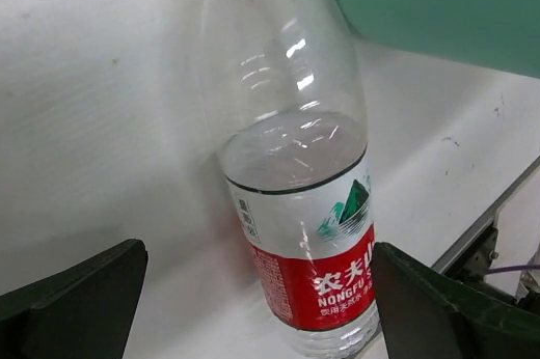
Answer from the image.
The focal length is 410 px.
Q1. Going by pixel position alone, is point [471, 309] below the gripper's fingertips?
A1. Yes.

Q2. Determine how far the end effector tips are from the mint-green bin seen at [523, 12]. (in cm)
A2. 12.1 centimetres.

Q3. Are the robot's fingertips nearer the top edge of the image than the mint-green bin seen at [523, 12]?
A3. No.

